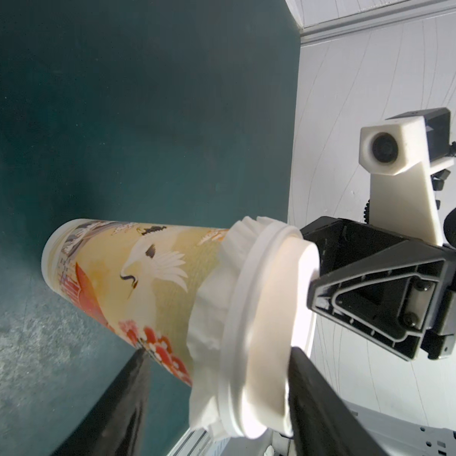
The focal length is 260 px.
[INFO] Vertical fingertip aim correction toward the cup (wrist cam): up
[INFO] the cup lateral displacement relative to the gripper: 4.3 centimetres to the left
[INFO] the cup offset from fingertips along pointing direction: 4.0 centimetres
